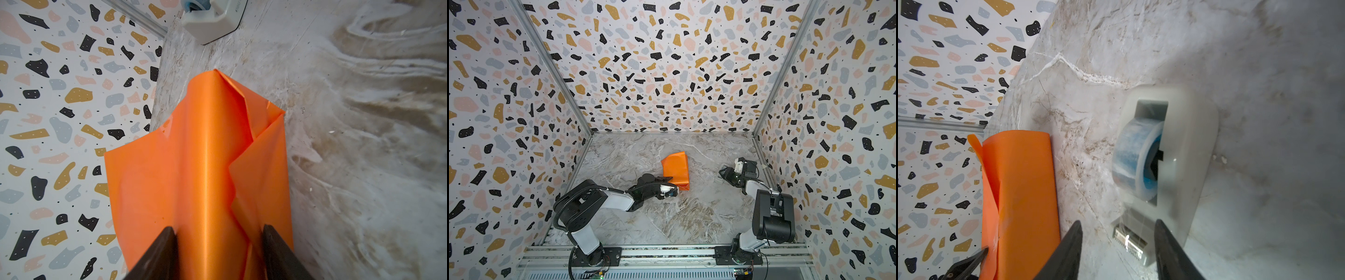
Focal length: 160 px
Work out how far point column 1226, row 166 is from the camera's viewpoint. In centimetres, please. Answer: 11.1 centimetres.
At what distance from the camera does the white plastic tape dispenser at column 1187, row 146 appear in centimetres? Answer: 8.7 centimetres.
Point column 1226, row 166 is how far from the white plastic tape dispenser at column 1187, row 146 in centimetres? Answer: 4.7 centimetres.
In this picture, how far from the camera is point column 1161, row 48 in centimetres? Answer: 15.1 centimetres.
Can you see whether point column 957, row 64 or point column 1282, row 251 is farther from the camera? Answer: Point column 957, row 64.
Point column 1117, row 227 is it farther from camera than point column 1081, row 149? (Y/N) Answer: N.
